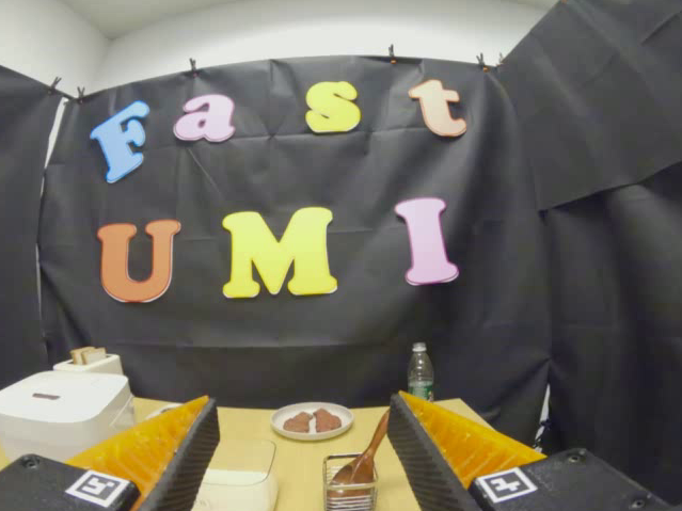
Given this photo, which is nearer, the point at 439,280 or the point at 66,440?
the point at 66,440

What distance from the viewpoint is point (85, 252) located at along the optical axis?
3.123ft

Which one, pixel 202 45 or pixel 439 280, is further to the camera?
pixel 202 45

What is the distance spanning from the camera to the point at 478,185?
108.6cm

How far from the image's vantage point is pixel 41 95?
80.3cm

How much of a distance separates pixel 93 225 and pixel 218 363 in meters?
0.71

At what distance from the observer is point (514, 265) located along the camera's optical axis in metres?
1.03

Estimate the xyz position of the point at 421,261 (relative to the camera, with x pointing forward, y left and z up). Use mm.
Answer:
(1026, -246, -21)

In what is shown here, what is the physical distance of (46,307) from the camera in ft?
2.92

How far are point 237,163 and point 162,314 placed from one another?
2.026 ft

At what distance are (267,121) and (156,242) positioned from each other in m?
0.62

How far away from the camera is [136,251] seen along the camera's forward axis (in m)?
0.98

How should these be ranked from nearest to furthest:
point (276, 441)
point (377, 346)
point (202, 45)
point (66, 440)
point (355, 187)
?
1. point (66, 440)
2. point (276, 441)
3. point (377, 346)
4. point (355, 187)
5. point (202, 45)

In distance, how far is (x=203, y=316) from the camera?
976 mm

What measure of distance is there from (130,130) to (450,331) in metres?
1.40

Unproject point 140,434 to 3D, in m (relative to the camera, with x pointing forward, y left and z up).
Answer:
(0.093, 0.072, -0.076)

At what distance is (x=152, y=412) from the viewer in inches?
29.20

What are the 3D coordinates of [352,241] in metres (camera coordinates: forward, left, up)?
(1.062, -0.037, 0.049)

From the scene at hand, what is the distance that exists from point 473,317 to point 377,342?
32.1 cm

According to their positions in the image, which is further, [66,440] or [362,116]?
[362,116]

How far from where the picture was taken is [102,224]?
98.3cm

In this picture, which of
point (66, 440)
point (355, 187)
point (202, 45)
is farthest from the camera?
point (202, 45)

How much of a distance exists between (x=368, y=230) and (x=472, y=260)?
0.35 meters
